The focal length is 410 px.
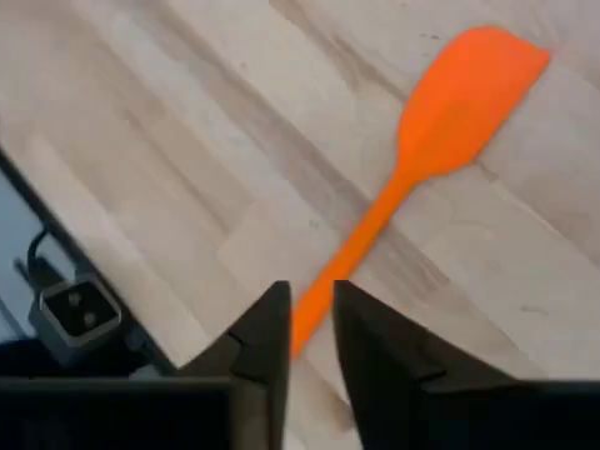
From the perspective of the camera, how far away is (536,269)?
187mm

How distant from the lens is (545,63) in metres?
0.171

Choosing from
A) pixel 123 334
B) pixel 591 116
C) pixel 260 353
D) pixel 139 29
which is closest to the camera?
pixel 260 353

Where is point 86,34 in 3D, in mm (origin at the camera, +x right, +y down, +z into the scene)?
(-143, -128, 260)

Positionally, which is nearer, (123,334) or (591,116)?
(591,116)

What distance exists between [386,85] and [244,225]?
11.0 centimetres

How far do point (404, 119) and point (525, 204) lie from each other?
0.065m

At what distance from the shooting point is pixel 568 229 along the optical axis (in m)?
0.180

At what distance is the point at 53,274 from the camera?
0.926ft

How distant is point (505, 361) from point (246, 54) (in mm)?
204

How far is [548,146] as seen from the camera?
177 mm

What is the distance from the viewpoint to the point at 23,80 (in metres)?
0.293

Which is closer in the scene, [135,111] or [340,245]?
[340,245]

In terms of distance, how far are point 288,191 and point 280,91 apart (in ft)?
0.176

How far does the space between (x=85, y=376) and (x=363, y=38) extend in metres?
0.274

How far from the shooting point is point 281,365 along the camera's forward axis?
7.1cm

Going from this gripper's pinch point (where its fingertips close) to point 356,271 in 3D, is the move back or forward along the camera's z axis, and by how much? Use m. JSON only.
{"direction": "forward", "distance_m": 0.110}

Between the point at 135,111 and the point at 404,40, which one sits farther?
the point at 135,111

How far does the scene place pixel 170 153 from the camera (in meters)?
0.251

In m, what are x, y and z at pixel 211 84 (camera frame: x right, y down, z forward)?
(-0.051, -0.081, 0.231)

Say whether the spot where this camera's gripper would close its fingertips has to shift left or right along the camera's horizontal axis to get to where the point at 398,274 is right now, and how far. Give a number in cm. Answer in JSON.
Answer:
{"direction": "right", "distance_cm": 4.7}

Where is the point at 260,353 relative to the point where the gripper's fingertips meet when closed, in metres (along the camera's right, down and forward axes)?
(-0.009, 0.002, -0.044)

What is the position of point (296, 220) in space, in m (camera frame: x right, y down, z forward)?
(-0.002, -0.002, 0.227)

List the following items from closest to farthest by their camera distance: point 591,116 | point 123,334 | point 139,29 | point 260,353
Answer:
point 260,353 → point 591,116 → point 139,29 → point 123,334

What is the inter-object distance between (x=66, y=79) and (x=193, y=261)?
0.525ft

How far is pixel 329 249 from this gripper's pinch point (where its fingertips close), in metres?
0.114

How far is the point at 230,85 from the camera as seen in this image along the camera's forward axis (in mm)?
226
